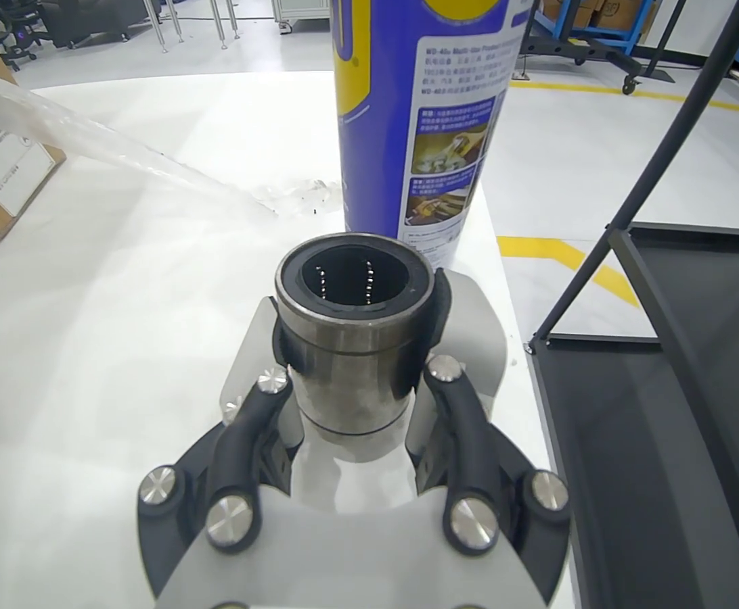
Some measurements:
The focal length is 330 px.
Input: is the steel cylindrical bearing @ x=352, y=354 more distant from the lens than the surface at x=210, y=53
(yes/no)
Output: No
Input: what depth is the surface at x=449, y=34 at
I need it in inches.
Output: 3.4 in
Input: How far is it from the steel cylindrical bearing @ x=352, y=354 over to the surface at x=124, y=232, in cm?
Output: 23.6 cm
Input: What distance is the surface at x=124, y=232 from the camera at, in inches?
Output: 9.1 in
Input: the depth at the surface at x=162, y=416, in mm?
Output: 155 mm
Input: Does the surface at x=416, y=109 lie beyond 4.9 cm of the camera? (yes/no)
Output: Yes
